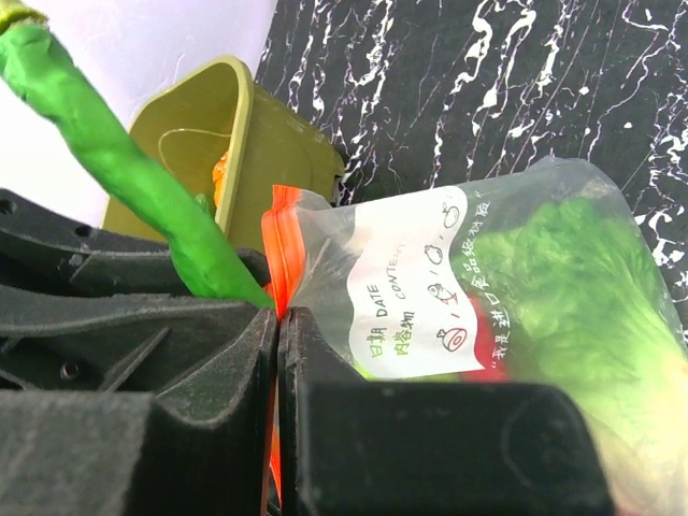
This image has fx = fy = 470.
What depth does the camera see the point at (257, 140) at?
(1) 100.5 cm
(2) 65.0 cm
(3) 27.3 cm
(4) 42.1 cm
4

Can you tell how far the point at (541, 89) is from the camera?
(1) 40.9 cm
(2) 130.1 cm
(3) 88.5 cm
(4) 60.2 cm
1

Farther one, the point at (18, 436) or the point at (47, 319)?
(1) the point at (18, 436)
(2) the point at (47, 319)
2

